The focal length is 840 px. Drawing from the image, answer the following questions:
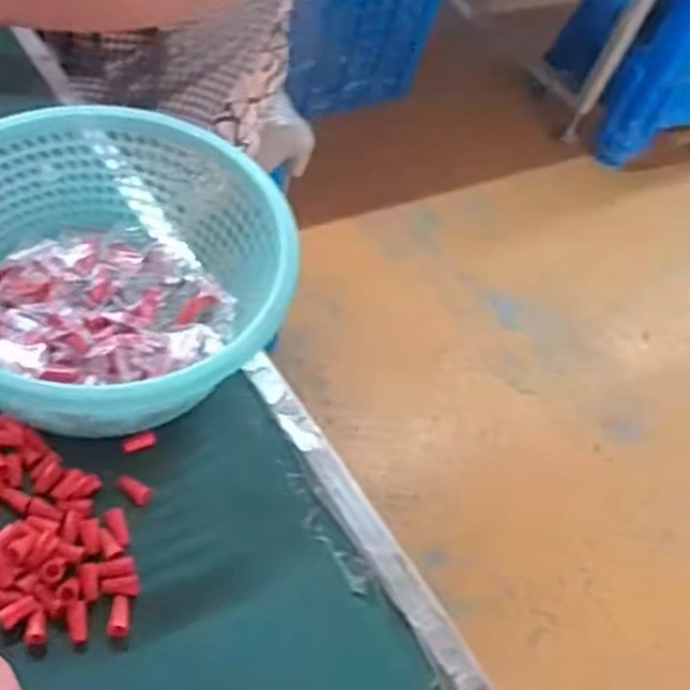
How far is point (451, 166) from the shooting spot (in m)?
2.330

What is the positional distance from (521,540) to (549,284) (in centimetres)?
71.6

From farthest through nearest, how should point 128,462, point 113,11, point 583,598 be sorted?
point 583,598 > point 113,11 > point 128,462

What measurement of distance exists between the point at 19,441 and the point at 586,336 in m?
1.521

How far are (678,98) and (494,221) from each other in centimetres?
50.8

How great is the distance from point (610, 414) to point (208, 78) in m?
1.082

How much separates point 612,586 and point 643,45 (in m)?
1.280

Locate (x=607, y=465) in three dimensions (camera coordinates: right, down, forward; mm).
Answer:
(459, 224, 1667)

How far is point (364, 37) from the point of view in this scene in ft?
6.764

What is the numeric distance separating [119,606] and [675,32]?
204.0 centimetres

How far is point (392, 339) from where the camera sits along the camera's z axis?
1801 millimetres

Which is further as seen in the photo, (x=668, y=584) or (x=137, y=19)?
(x=668, y=584)

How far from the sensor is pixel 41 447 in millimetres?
539

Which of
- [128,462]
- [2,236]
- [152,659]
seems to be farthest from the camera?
[2,236]

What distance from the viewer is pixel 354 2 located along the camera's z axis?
200.0cm

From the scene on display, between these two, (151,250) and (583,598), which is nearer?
(151,250)

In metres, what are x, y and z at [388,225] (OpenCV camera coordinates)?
(0.086, -0.282, 2.055)

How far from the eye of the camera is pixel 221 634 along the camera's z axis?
512 millimetres

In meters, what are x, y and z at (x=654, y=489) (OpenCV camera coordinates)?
(0.536, 0.263, 1.662)

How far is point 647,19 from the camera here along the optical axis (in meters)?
2.099

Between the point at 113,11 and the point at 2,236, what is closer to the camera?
the point at 2,236

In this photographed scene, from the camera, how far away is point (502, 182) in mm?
2334

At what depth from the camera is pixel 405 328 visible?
1838 millimetres
